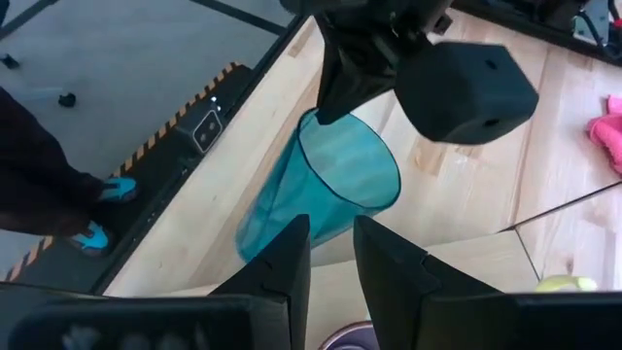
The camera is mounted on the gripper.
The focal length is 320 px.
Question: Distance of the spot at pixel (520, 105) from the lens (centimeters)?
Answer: It's roughly 14.7 cm from the lens.

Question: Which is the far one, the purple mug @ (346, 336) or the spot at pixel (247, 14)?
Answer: the spot at pixel (247, 14)

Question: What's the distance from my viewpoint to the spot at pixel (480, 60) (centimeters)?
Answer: It's 14.6 cm away.

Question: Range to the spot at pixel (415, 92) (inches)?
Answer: The camera is 5.7 in from the spot at pixel (415, 92).

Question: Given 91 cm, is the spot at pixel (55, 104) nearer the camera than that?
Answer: No

